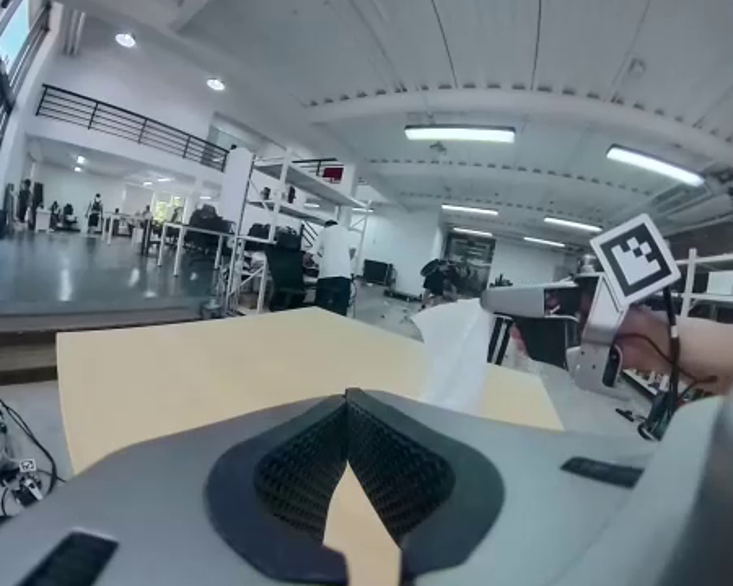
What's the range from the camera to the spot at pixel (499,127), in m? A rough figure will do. Depth: 1.92 m.
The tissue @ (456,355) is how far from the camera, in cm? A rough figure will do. Maybe 28 cm.
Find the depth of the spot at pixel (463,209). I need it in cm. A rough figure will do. Its depth is about 471 cm.
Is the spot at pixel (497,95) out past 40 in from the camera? Yes.
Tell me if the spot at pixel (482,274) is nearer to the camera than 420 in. Yes.
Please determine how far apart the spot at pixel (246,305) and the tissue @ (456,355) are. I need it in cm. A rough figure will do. My estimate is 264 cm.
